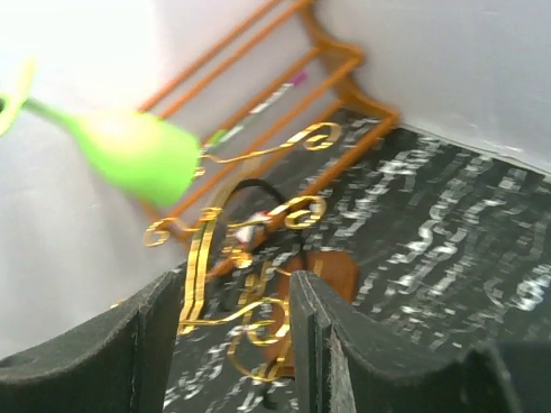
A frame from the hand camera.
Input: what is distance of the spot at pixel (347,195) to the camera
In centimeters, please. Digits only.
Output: 82.9
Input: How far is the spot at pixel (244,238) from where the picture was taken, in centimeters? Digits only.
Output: 85.3
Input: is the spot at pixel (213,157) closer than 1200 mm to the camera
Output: Yes.
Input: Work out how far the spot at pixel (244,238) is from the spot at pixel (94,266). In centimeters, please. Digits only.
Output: 31.9
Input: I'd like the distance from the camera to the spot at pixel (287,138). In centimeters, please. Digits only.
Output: 97.2
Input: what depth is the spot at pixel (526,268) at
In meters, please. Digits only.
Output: 0.589
